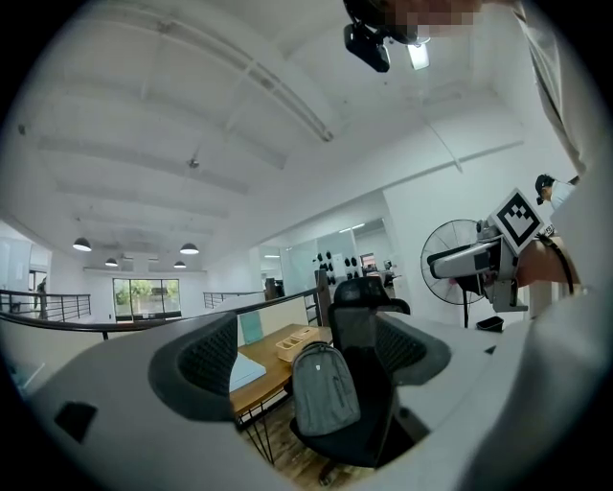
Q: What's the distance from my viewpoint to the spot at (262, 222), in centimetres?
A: 320.5 centimetres.
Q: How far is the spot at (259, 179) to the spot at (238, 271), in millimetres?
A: My estimate is 2743 millimetres.
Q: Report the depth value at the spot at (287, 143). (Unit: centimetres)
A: That's 244.5 centimetres.
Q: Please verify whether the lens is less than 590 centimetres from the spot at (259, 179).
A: Yes
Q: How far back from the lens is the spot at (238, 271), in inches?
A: Roughly 162.8 inches from the viewpoint.
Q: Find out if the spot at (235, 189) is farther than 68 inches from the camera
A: Yes
